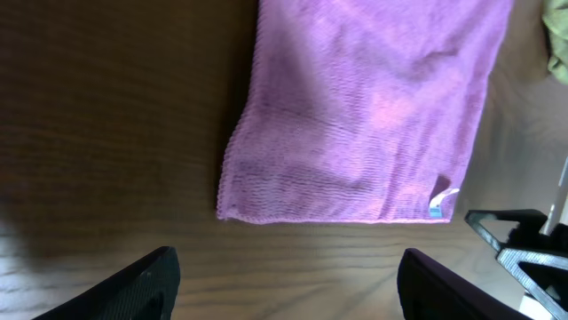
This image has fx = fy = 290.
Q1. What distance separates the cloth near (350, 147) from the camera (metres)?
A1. 0.184 meters

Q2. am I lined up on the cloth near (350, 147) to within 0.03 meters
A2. No

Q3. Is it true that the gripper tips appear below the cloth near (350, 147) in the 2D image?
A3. Yes

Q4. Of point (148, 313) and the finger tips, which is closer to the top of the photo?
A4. The finger tips

